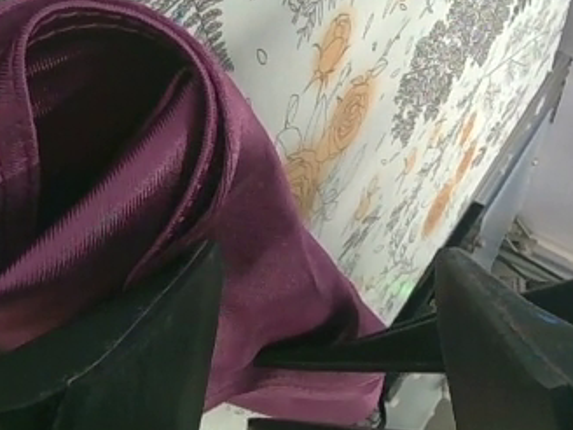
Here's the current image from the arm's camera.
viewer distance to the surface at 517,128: 57.0 cm
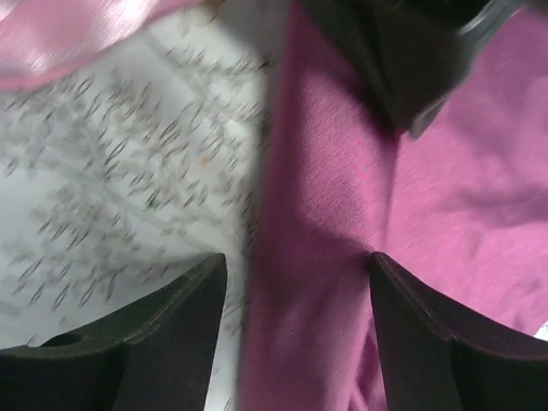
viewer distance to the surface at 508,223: 20.1 cm
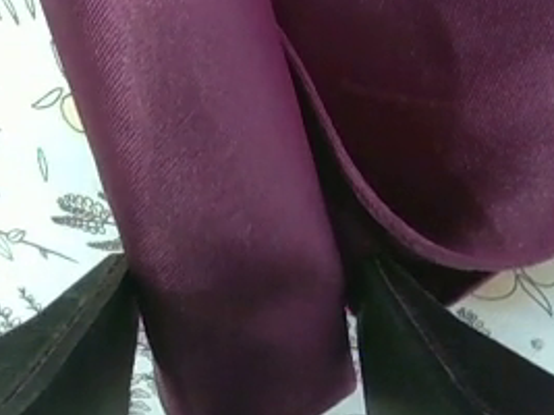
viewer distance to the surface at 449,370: 9.2 cm
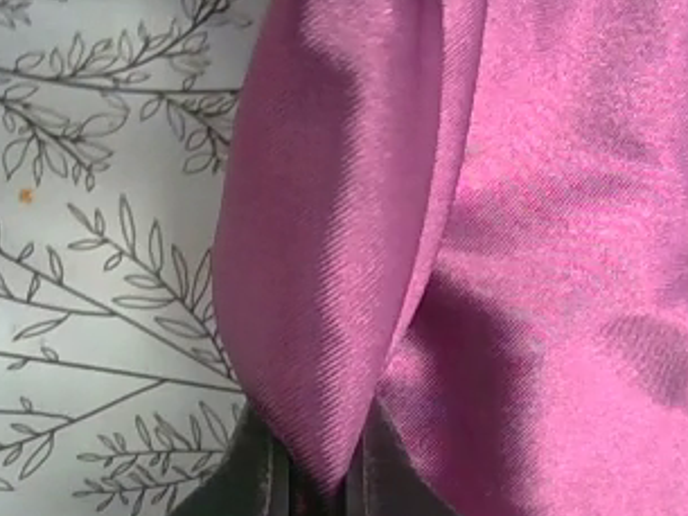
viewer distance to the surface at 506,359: 15.8 cm
